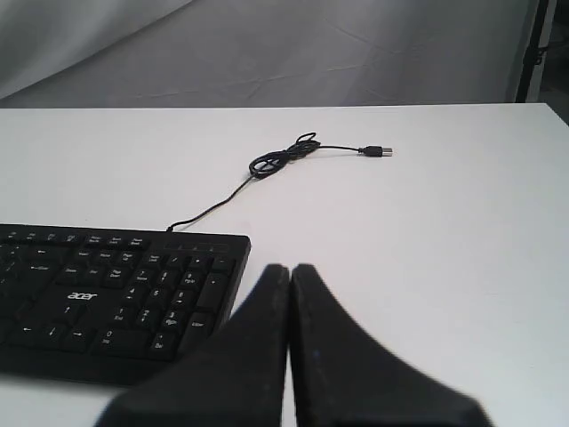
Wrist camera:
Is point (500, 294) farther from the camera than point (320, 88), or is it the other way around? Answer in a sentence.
Comparing how far point (500, 294) and point (320, 88) are from the camera, the farther is point (320, 88).

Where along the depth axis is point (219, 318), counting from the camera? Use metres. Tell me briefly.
Point (219, 318) sits 0.279 m from the camera.

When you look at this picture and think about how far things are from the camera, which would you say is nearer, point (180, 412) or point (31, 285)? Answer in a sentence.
Weighing point (180, 412) against point (31, 285) for camera distance, the nearer is point (180, 412).

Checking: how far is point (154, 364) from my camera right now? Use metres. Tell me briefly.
The distance from the camera to point (154, 364) is 0.257 m.

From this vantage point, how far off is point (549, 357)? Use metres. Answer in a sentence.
The distance between the camera and point (549, 357) comes out to 0.275 m.

